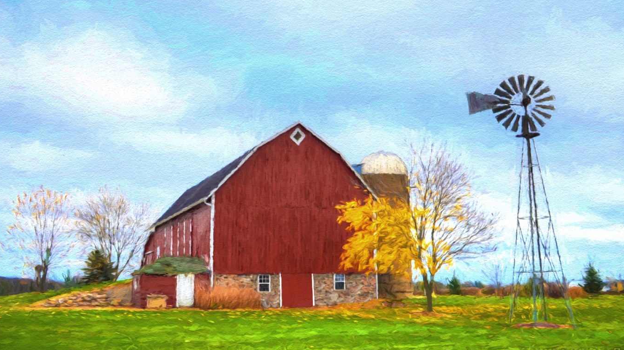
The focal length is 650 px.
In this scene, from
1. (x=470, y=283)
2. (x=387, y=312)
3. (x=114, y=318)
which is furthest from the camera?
(x=470, y=283)

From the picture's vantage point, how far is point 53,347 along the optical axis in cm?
1533

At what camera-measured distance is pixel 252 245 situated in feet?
105

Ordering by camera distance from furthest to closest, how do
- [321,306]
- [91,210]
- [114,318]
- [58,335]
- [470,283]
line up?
[91,210]
[470,283]
[321,306]
[114,318]
[58,335]

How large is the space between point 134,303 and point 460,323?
1632cm

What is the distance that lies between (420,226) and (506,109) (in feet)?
26.4

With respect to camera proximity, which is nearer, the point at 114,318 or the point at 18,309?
the point at 114,318

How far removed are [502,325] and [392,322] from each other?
3719 mm

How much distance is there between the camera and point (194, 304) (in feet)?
99.4

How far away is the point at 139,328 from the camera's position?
19.6m

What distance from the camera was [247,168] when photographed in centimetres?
3218

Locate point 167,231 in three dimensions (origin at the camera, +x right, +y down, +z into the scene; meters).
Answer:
(-8.76, 3.45, 39.57)

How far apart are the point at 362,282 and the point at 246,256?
21.2 feet

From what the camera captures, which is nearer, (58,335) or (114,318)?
(58,335)

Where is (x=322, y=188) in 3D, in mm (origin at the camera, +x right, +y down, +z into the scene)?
(543, 710, 33407)

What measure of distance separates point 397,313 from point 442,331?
7.72 metres

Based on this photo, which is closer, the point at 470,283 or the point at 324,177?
the point at 324,177

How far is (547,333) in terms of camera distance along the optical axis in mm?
19389

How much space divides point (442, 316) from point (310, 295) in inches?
345

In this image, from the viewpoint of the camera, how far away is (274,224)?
32400 millimetres

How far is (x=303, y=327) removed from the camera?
21058 millimetres

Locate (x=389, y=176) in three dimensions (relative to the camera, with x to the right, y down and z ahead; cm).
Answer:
(458, 11, 3876)

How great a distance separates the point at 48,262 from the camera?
4792 cm
